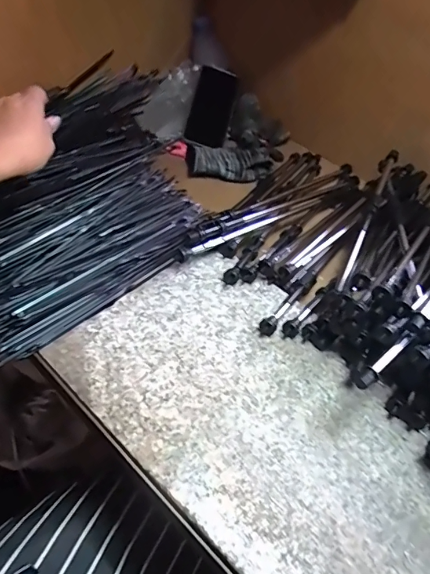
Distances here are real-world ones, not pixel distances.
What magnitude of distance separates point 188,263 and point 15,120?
0.241 meters

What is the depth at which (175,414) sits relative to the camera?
15.83 inches

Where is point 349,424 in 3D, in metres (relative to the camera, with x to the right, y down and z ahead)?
(0.130, 0.133, 0.414)

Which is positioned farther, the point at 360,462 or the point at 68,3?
the point at 68,3

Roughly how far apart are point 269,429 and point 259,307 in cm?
14.8

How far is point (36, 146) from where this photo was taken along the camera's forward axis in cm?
43.3

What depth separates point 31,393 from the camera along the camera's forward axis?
824mm

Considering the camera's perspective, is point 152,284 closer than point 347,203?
Yes

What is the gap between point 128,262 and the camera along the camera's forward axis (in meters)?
0.507

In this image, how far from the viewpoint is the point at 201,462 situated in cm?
37.6

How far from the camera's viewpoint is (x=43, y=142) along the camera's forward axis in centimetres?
43.8

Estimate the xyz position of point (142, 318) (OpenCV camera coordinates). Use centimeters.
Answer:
(-8.0, 3.5, 47.4)

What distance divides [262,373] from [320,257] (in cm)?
19.6

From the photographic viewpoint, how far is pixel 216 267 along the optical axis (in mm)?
537

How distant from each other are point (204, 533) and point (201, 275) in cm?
28.2

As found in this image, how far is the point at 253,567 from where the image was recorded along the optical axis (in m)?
0.326

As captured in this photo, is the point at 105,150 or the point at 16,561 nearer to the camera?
the point at 16,561

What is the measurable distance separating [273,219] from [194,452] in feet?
1.091

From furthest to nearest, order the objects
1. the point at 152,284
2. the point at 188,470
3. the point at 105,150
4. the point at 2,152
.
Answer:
the point at 105,150 → the point at 152,284 → the point at 2,152 → the point at 188,470

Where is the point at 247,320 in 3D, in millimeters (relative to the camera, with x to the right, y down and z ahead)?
(37, 39, 486)

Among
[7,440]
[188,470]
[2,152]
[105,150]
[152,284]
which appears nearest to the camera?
[188,470]

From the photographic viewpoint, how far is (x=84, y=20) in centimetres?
67.1

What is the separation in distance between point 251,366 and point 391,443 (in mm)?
151
